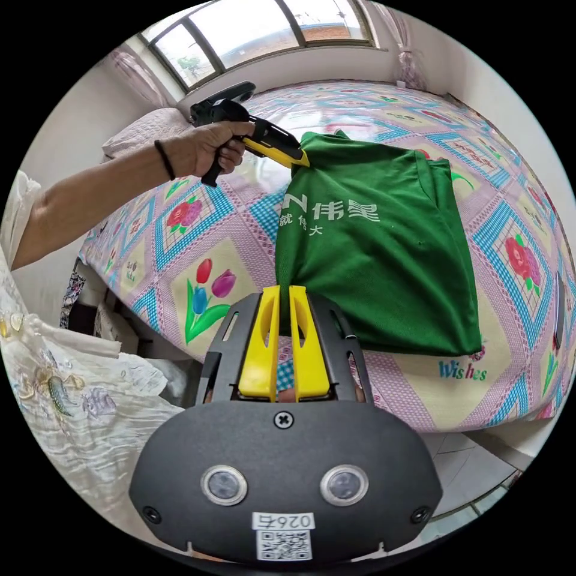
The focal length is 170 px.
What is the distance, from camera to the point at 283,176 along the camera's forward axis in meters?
0.299

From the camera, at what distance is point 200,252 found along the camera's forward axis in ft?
0.976

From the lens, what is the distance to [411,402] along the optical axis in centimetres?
14.1

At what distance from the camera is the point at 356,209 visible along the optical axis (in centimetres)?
20.2

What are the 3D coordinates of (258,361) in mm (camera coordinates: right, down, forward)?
(-13, 31, 70)

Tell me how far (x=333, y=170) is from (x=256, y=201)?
15.3 centimetres

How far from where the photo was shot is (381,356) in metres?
0.169

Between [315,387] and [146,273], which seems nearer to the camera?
[315,387]

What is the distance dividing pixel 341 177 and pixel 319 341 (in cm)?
27.0

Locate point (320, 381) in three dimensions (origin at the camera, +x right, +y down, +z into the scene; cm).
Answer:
(1.4, 3.7, 6.2)

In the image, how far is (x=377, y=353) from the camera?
171 mm

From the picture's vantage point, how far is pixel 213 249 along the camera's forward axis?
28.7 cm

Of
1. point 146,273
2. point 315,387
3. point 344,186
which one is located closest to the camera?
point 315,387

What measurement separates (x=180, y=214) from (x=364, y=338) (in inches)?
19.59

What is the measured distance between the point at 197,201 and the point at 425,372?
1.837ft

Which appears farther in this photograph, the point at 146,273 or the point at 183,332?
the point at 146,273

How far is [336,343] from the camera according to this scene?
0.252 feet

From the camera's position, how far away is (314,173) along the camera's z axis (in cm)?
24.5

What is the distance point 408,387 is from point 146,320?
494mm

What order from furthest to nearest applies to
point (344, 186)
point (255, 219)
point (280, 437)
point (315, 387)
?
point (255, 219)
point (344, 186)
point (315, 387)
point (280, 437)

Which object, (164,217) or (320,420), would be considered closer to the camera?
(320,420)

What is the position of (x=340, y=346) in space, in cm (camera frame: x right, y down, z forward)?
(2.5, 2.7, 7.5)

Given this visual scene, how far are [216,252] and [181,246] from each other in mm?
122
